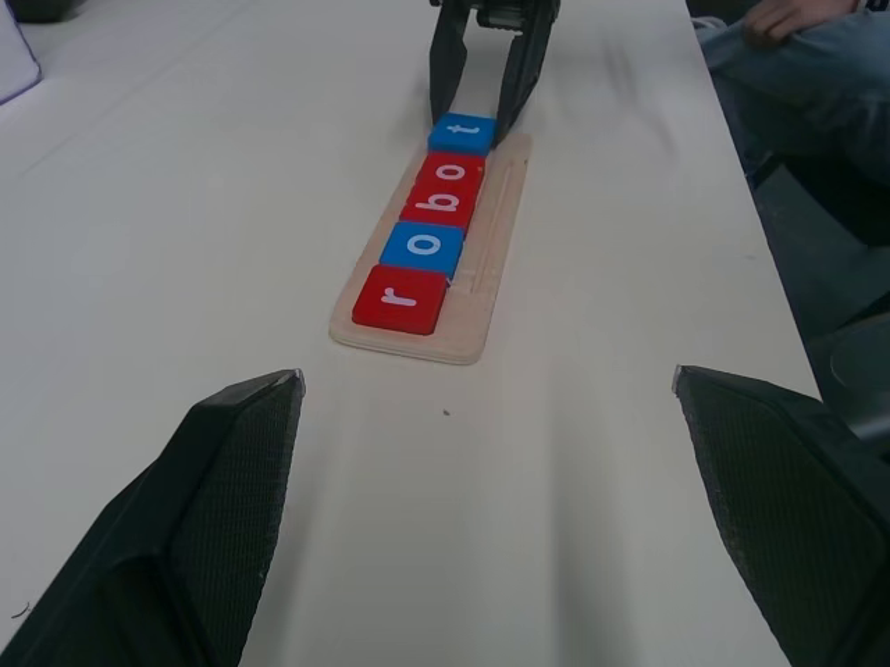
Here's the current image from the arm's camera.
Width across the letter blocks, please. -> 3.4 centimetres
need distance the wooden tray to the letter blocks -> 2.9 centimetres
